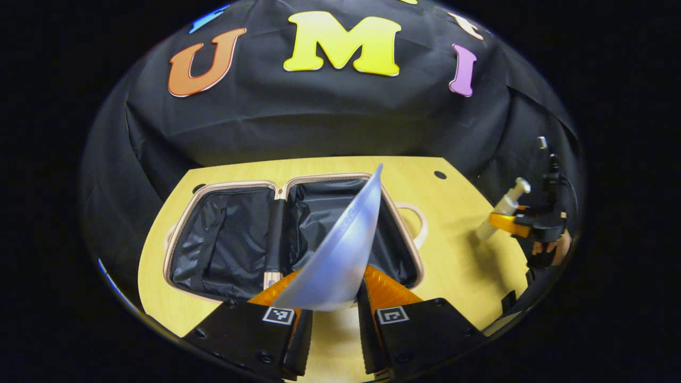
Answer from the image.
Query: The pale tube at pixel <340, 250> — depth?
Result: 3.6 inches
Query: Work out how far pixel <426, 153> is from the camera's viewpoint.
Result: 25.5 inches
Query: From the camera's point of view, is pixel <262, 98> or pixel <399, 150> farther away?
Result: pixel <399, 150>
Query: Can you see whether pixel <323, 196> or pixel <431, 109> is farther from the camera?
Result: pixel <431, 109>
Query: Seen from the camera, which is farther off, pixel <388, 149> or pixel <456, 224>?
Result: pixel <388, 149>
